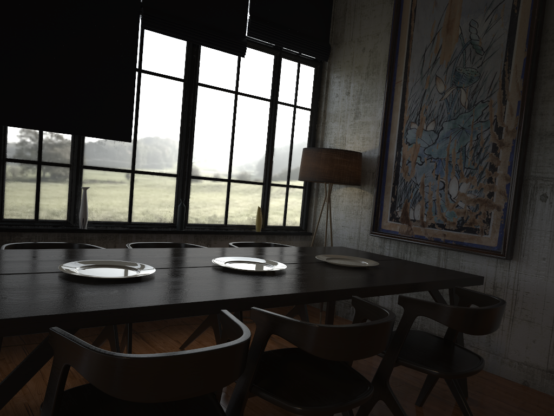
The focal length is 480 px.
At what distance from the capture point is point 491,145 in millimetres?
4554

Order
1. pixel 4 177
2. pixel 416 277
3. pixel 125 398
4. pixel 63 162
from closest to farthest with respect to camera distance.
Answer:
1. pixel 125 398
2. pixel 416 277
3. pixel 4 177
4. pixel 63 162

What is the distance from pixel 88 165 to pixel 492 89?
3.97 meters

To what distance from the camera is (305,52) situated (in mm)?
6115

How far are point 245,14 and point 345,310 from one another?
12.3 ft

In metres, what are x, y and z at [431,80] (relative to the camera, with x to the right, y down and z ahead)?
(1.64, -1.51, 5.09)

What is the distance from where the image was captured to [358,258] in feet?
13.7

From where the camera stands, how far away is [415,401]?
3776 mm

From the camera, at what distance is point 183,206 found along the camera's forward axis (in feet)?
17.3

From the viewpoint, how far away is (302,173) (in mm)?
5613

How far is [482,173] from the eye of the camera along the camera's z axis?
182 inches

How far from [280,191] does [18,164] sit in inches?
120

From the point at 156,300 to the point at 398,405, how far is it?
1.66 metres

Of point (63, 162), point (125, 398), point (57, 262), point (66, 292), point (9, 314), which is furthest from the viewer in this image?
point (63, 162)

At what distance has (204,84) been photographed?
5391 millimetres

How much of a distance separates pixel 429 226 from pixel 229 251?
2.27m

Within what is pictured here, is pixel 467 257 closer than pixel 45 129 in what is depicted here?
No

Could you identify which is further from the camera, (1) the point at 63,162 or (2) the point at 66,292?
(1) the point at 63,162

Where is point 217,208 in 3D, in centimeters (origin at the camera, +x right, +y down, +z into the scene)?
(-70, -18, 569)

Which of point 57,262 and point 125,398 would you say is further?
point 57,262

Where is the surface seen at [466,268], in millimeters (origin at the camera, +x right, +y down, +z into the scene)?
(1893, 453, 4787)

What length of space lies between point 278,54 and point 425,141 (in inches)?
84.4

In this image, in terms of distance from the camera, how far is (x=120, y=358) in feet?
5.08
